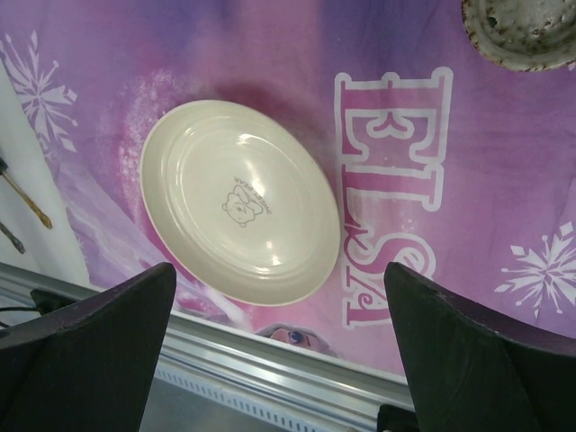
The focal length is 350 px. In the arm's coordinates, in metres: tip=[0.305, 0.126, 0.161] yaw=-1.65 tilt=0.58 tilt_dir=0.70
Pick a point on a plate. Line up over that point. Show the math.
Plate: pixel (240, 202)
Going straight down, the gripper lands at: (359, 168)
Offset right in the image: about -0.105 m
Offset up in the image: about -0.050 m
Image right, in the arm's axes = (cos(yaw), sin(yaw)) = (cos(-1.65), sin(-1.65)) = (-0.079, -0.997)
Image up, in the arm's axes = (-sin(yaw), cos(yaw)) = (0.997, -0.079)
Move = offset right * image right + offset up * image up = -0.105 * (-0.079, -0.997) + (-0.050) * (0.997, -0.079) = (-0.042, 0.109) m
New position = tip + move = (0.305, 0.126) + (-0.042, 0.109) = (0.263, 0.235) m
Length of the move = sqrt((-0.042)^2 + 0.109^2) = 0.117 m
Lined up already (within 0.02 m)? 0.117 >= 0.02, so no
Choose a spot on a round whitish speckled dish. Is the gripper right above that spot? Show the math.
Round whitish speckled dish: pixel (523, 35)
Going straight down, the gripper lands at: (359, 168)
Offset right in the image: about 0.083 m
Offset up in the image: about 0.090 m
Image right, in the arm's axes = (cos(yaw), sin(yaw)) = (cos(-1.65), sin(-1.65)) = (-0.079, -0.997)
Image up, in the arm's axes = (-sin(yaw), cos(yaw)) = (0.997, -0.079)
Move = offset right * image right + offset up * image up = 0.083 * (-0.079, -0.997) + 0.090 * (0.997, -0.079) = (0.083, -0.090) m
New position = tip + move = (0.305, 0.126) + (0.083, -0.090) = (0.388, 0.036) m
Length of the move = sqrt(0.083^2 + (-0.090)^2) = 0.122 m
Lined up (within 0.02 m)? 0.122 >= 0.02, so no
